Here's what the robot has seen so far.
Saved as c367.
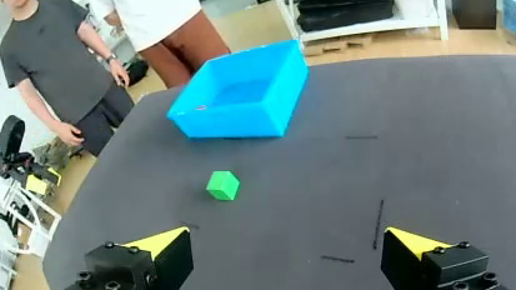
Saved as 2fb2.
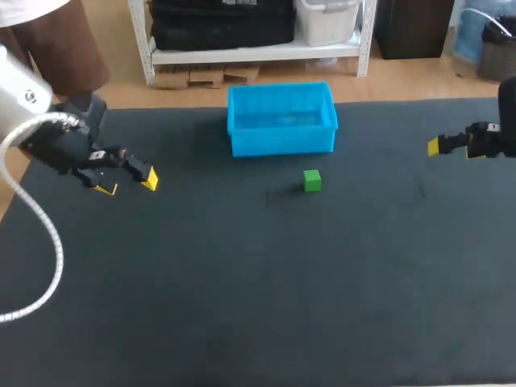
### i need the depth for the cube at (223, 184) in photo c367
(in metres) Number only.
0.348

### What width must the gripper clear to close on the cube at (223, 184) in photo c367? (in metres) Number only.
0.043

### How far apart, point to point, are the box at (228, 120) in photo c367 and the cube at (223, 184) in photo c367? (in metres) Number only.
0.108

